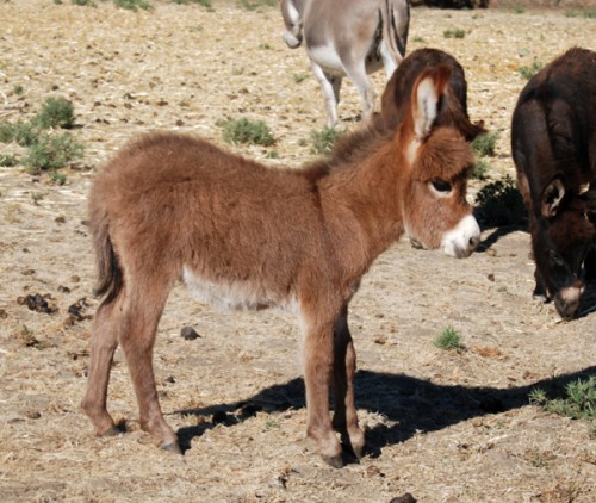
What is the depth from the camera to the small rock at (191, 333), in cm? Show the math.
Opposite edges: (180, 334), (200, 334)
Actual size across the line of sight ≈ 14.0 cm
Apparent size = 200 − 180 = 20 px
Focal length ≈ 1010 px
Depth = focal length × actual size / apparent size = 1010 × 14.0 / 20 = 707.0 cm
